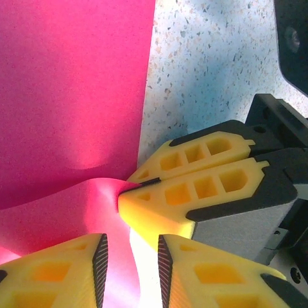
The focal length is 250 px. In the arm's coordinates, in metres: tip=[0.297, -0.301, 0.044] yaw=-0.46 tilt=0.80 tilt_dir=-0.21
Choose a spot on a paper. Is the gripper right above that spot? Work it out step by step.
Paper: pixel (34, 96)
Spot straight below the gripper: (88, 215)
Error right in the image ≈ -0.017 m
Error up in the image ≈ 0.054 m
Image right, in the arm's axes = (cos(yaw), sin(yaw)) = (cos(-0.46), sin(-0.46)) = (0.896, -0.444)
Image up, in the arm's axes = (-sin(yaw), cos(yaw)) = (0.444, 0.896)
Move = error right × image right + error up × image up = -0.017 × (0.896, -0.444) + 0.054 × (0.444, 0.896) = (0.009, 0.056) m
New position = tip + move = (0.297, -0.301) + (0.009, 0.056) = (0.306, -0.245) m
Distance to move = √(0.009² + 0.056²) = 0.057 m
Lined up (within 0.02 m)? 0.057 ≥ 0.02, so no
